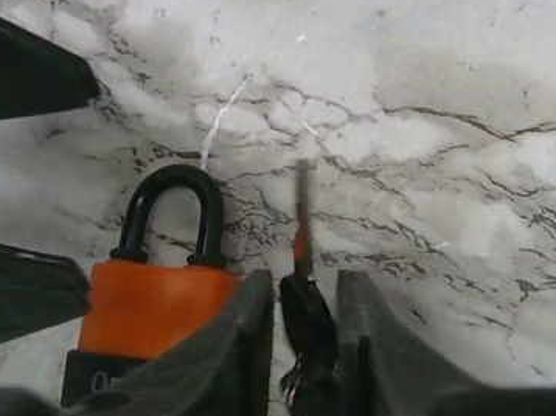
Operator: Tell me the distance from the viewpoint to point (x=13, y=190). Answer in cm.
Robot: 21.3 cm.
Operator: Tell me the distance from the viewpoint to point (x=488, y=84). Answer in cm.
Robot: 16.6 cm.
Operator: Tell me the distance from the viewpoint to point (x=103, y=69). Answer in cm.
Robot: 20.8 cm.
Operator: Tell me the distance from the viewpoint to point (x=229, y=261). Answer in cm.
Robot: 18.4 cm.
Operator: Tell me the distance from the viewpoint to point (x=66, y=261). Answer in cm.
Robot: 12.6 cm.
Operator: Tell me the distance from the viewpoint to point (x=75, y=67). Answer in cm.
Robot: 16.1 cm.
